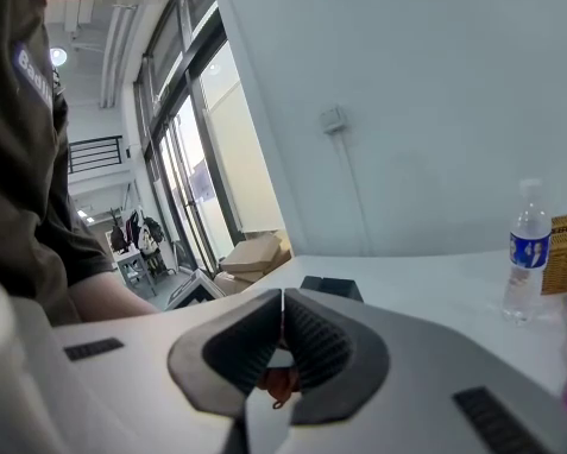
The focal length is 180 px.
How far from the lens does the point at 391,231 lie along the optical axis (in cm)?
59.1

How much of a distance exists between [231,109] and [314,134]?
0.982m

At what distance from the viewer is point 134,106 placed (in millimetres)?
2451

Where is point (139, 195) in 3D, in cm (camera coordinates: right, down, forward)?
(-272.2, -51.8, 280.3)

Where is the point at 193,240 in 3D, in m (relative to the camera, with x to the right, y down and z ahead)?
(-1.326, 0.227, 2.493)

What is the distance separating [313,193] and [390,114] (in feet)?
1.329

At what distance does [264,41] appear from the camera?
55.3cm

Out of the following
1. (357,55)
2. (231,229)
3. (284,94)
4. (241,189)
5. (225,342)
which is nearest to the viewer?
(225,342)

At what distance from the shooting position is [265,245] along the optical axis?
2.720 feet

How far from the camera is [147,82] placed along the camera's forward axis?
1.993m

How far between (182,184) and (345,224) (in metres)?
2.065

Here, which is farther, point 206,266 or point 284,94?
point 206,266

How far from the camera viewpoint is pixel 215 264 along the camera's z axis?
2.258 m

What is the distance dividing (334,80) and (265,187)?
87.1cm

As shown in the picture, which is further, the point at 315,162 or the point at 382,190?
the point at 315,162

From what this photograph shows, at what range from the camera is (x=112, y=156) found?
281.9 centimetres

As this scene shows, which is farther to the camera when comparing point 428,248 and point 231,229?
point 231,229

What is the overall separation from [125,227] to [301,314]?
13.468 ft

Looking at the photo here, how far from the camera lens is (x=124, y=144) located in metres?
2.821

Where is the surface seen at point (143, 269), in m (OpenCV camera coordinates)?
(-2.237, 0.748, 2.457)

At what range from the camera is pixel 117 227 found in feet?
8.872

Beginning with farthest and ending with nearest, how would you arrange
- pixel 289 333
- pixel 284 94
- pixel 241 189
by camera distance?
pixel 241 189 > pixel 284 94 > pixel 289 333

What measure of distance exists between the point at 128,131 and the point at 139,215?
1682 millimetres
